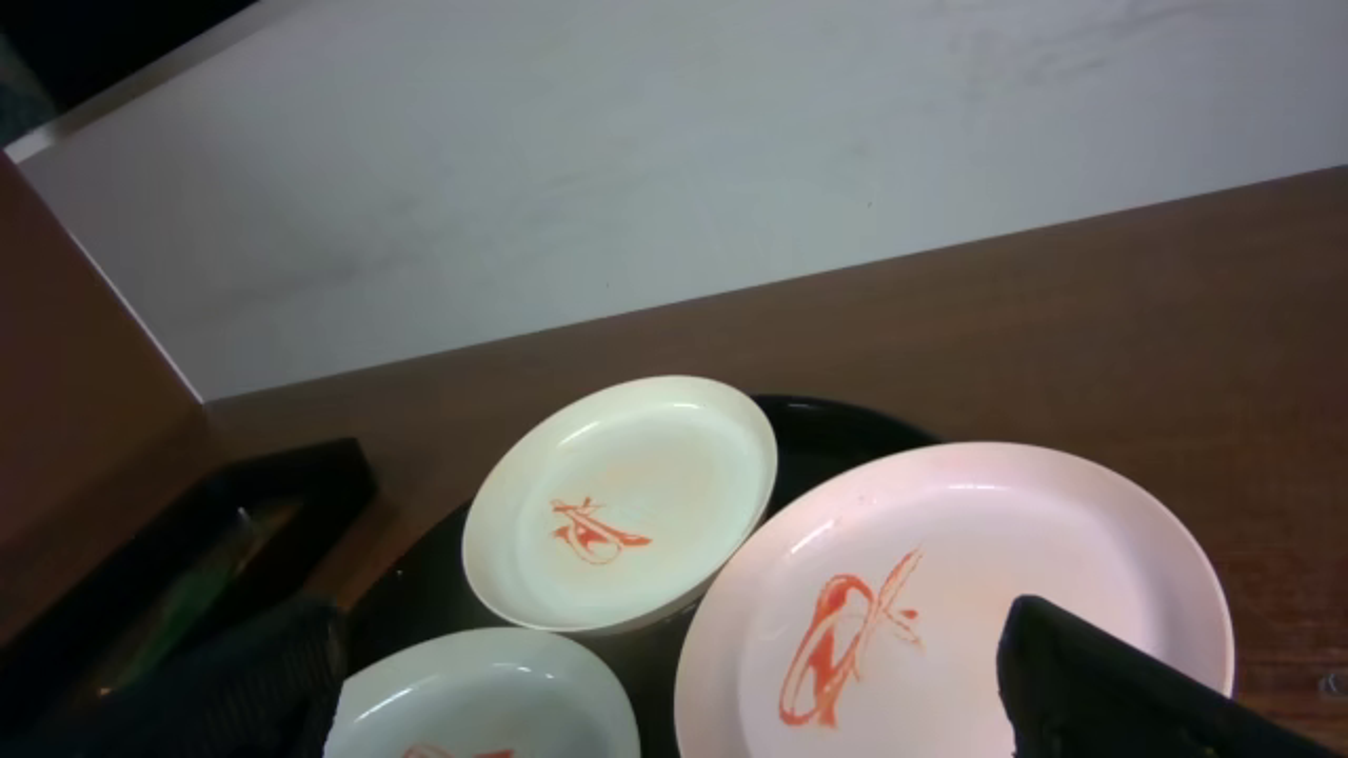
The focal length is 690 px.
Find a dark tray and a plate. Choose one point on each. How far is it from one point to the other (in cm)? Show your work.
Dark tray: at (418, 607), depth ~ 40.3 cm
Plate: at (839, 645), depth ~ 26.9 cm
Gap in the image plane ~ 21.8 cm
Depth gap = 40.3 - 26.9 = 13.4 cm
Straight-line distance = sqrt(gap in the image plane**2 + depth gap**2) = sqrt(21.8**2 + 13.4**2) = 25.6 cm
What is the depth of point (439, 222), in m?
0.71
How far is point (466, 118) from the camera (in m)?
0.64
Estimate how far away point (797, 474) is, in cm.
38.6
